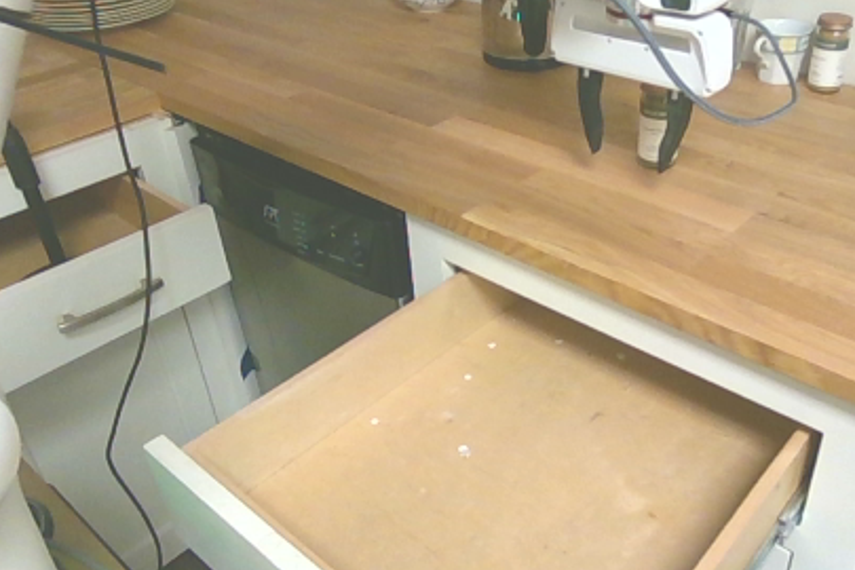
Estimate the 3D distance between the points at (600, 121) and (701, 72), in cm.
15.2
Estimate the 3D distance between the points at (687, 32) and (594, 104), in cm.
14.7
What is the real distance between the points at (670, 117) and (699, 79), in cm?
5.9
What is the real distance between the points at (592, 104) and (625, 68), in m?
0.069
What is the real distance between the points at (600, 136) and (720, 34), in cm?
19.2
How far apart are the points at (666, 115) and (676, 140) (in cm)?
3.3
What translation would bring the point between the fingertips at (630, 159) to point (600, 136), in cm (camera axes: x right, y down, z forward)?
-3.1, -2.7, 1.3
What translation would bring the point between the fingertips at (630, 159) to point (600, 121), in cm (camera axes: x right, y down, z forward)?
-3.2, -4.2, 0.3
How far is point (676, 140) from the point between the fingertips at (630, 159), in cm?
6.4
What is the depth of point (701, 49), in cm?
75.9
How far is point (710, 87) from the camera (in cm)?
77.4
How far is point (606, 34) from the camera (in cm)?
82.6
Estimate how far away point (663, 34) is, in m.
0.786
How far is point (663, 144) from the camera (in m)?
0.845
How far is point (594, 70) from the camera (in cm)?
86.4
